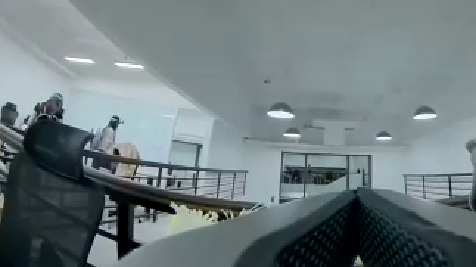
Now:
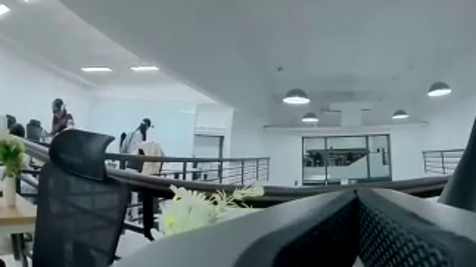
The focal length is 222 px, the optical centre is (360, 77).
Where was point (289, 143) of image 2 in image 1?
[268, 158]
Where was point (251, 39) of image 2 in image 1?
[241, 47]
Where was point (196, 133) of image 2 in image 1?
[174, 139]
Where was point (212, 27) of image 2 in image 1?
[203, 31]
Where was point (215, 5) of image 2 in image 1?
[209, 9]
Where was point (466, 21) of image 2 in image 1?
[455, 48]
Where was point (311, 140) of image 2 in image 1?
[291, 156]
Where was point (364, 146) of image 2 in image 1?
[345, 166]
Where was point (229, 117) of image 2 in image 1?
[209, 125]
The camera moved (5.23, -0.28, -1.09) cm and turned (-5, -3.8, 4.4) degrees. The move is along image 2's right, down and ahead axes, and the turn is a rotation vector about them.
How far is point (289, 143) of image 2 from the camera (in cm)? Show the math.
Match in image 1: (268, 158)
Lens distortion: too large to triangulate
Estimated depth ≈ 746.1 cm
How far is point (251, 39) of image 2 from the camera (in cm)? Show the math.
Match in image 1: (241, 47)
Lens distortion: too large to triangulate
Estimated depth ≈ 416.6 cm
